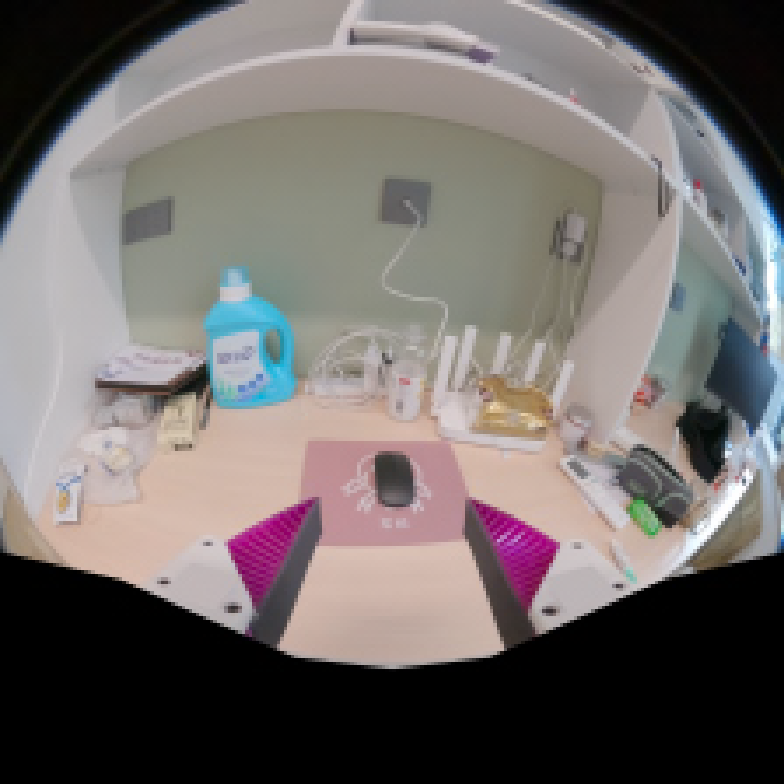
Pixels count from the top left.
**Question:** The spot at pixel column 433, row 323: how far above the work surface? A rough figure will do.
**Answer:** 6 inches

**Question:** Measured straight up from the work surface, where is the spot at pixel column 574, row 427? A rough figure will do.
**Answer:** 2 inches

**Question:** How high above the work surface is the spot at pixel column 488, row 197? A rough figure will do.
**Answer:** 18 inches

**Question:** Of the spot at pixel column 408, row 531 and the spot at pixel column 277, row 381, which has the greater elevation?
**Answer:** The spot at pixel column 277, row 381

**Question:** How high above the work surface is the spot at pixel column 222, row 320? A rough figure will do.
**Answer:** 8 inches

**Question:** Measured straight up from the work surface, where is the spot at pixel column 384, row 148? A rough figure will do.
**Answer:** 20 inches

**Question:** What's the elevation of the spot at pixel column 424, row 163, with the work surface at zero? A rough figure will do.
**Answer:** 20 inches

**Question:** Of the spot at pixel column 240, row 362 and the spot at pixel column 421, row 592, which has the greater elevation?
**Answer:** The spot at pixel column 240, row 362

